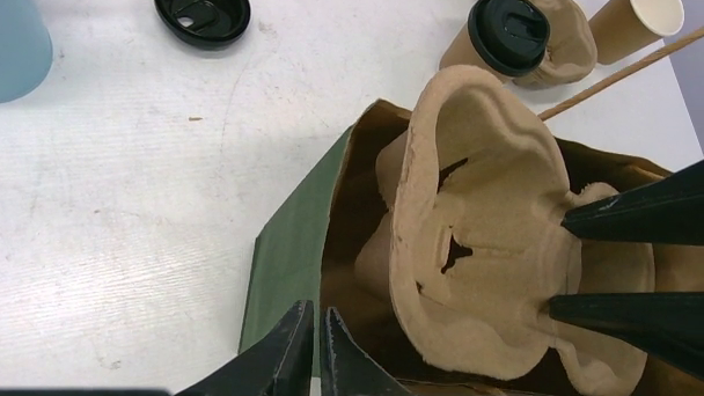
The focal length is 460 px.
distance from fingertips to the cup near (501, 41) = 39.9 cm.
